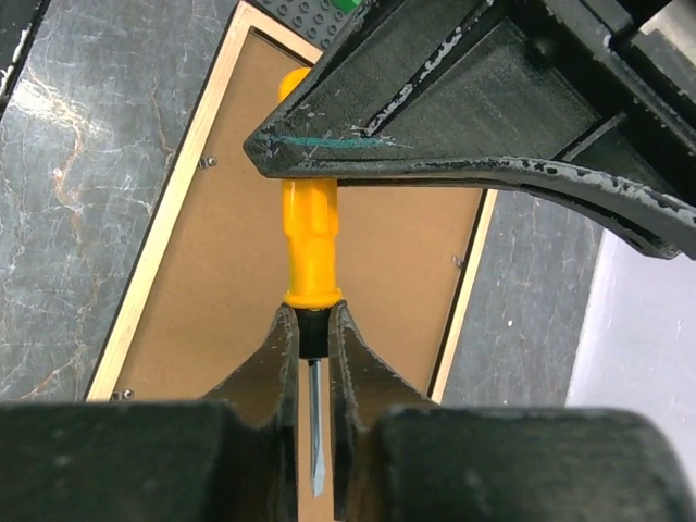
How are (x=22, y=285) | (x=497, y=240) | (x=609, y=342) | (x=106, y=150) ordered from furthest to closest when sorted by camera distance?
(x=609, y=342)
(x=497, y=240)
(x=106, y=150)
(x=22, y=285)

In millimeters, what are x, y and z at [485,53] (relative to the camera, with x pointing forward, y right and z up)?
(118, 34, 51)

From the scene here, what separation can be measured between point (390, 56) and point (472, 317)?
0.467 meters

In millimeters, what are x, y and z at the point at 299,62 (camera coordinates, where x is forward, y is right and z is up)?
(415, -43, 176)

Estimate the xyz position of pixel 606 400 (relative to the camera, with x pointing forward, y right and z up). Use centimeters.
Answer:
(64.8, 34.6, -18.8)

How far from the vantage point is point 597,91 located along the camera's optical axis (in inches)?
4.20

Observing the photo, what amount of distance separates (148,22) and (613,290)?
668 millimetres

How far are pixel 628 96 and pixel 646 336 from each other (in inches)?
25.48

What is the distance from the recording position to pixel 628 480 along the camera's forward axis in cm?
3.2

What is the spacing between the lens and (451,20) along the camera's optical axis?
0.387 feet

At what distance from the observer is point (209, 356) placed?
376mm

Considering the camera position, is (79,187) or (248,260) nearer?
(79,187)

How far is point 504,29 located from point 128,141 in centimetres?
31.2

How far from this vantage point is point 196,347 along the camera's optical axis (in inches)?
14.58

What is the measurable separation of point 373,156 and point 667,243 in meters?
0.077

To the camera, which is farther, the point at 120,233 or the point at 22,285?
the point at 120,233

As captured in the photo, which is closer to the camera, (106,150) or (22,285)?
(22,285)

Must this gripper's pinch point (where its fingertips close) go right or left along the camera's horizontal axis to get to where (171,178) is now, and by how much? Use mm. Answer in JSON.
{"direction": "left", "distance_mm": 124}

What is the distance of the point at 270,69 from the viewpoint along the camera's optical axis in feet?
1.309

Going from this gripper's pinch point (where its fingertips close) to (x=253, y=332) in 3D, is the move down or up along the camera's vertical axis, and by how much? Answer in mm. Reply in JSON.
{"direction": "down", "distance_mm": 44}

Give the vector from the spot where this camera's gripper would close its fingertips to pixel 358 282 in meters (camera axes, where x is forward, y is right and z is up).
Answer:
(0.314, 0.019, -0.004)

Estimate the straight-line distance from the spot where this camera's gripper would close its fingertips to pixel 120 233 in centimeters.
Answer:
26.0

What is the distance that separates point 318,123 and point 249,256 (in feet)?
0.905

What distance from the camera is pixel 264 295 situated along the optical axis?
0.402m

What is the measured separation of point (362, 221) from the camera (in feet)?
1.527

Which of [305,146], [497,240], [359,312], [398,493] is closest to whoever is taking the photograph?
[398,493]

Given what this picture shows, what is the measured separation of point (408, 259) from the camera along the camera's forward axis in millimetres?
496
